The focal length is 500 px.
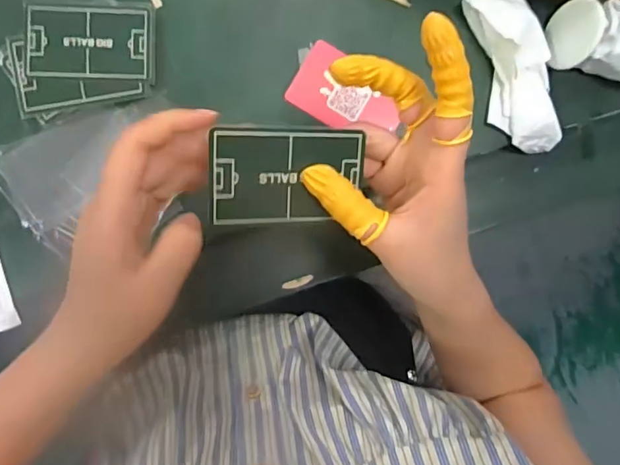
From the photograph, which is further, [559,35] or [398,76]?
[559,35]

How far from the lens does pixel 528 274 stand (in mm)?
1192

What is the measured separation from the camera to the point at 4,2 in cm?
35.4

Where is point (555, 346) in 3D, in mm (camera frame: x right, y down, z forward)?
(597, 275, 1212)

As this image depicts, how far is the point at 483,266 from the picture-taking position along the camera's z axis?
1.253 metres

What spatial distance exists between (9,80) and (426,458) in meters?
0.361

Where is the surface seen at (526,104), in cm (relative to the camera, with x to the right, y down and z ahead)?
(16.9, -10.0, 37.9)

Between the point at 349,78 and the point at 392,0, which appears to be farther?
the point at 392,0

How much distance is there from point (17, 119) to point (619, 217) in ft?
4.143

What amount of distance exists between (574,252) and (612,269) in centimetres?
10.8

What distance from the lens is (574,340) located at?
4.015ft

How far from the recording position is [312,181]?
26.3 cm

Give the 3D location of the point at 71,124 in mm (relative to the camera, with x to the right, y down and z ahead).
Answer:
(-168, -76, 357)

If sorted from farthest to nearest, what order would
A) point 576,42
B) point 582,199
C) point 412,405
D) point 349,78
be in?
point 582,199 → point 576,42 → point 412,405 → point 349,78

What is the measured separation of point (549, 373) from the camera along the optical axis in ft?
3.967

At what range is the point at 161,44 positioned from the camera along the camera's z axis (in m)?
0.359

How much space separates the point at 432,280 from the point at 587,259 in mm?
1117

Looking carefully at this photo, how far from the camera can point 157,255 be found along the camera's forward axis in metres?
0.247

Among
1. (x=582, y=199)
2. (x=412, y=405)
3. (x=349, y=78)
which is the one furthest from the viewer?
(x=582, y=199)

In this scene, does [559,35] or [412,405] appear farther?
[559,35]

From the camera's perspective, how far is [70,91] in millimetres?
354

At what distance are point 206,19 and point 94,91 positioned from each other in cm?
9.5

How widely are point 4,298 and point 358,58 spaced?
293mm
